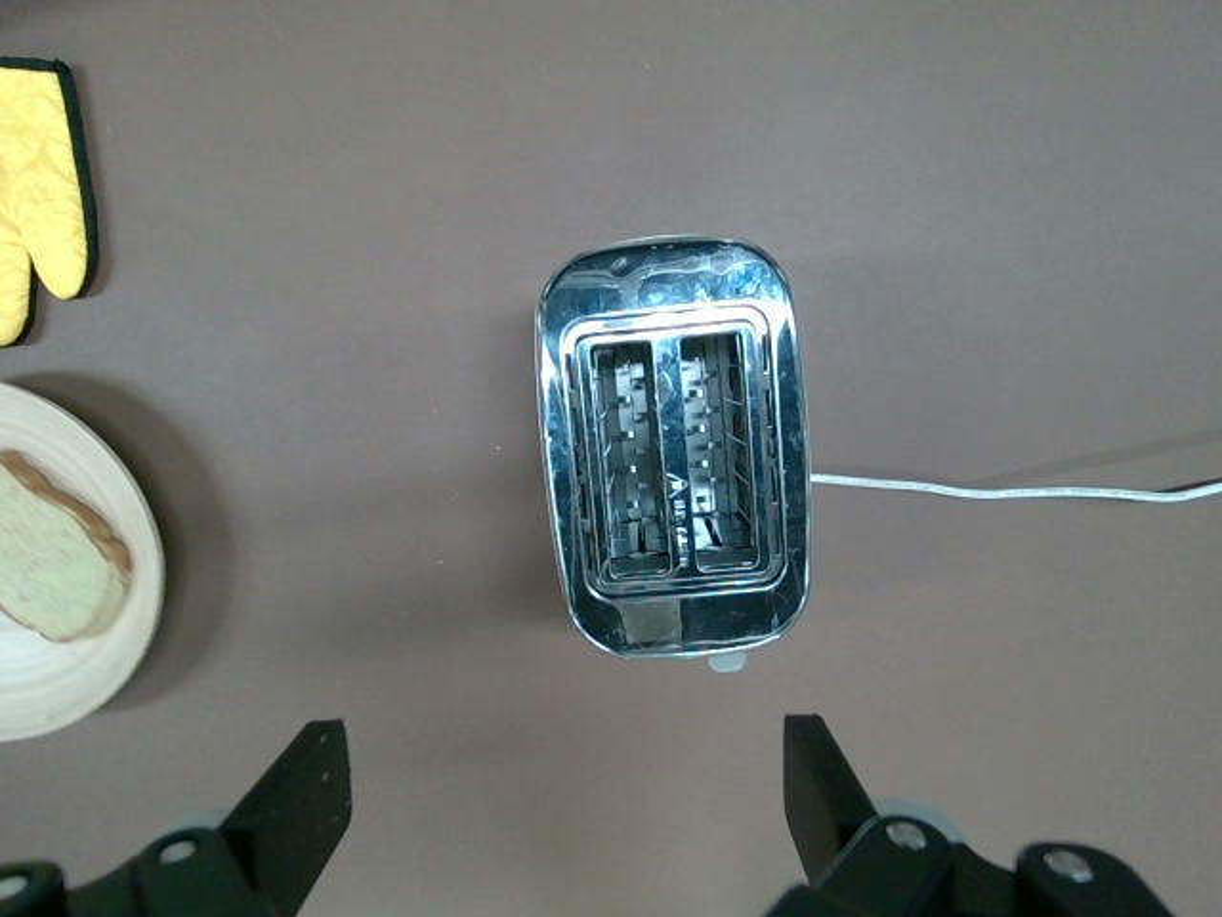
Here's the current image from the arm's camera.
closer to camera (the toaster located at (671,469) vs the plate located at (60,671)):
toaster
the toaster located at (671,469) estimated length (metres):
0.248
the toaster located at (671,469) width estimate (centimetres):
15.6
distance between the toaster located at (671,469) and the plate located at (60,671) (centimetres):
57.8
